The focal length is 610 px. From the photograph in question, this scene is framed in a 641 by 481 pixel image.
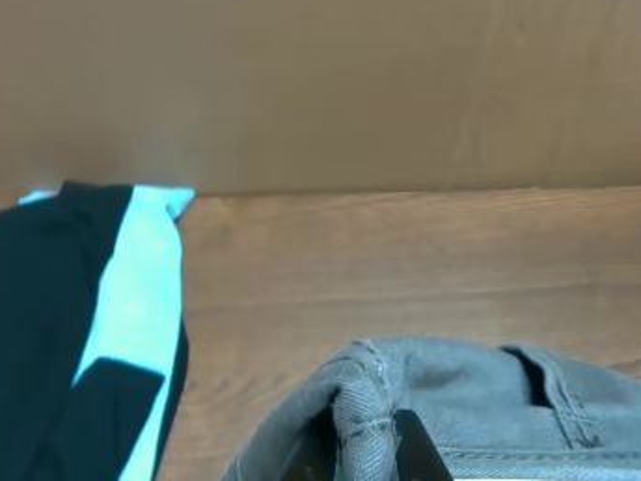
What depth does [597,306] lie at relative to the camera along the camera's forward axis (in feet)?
2.35

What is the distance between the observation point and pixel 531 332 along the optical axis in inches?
27.42

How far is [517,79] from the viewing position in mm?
672

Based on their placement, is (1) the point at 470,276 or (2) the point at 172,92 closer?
(2) the point at 172,92

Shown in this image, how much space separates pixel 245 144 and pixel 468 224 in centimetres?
30.6

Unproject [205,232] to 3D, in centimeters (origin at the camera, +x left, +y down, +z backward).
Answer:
(14.3, -1.1, -78.1)

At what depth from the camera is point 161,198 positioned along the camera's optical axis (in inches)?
29.92

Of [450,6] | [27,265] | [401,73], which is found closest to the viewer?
[450,6]

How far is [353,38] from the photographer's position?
24.30 inches

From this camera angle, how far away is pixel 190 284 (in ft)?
2.41

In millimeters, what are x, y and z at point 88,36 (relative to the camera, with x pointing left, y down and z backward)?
(226, -200, -605)

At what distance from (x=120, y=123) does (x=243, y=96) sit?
0.15 m

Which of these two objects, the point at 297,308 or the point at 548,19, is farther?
the point at 297,308

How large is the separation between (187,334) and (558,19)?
0.53 m

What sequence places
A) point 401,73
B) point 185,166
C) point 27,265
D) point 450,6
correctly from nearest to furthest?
point 450,6 → point 401,73 → point 27,265 → point 185,166

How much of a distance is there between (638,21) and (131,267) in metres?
0.62

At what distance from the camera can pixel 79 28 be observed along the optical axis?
599 mm

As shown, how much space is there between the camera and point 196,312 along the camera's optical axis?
0.71 meters

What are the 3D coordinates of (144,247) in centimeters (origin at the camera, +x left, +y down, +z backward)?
(20.4, 0.7, -72.5)

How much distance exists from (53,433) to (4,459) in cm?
4.3

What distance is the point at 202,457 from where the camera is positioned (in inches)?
24.24

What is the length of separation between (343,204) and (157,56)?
0.30 m
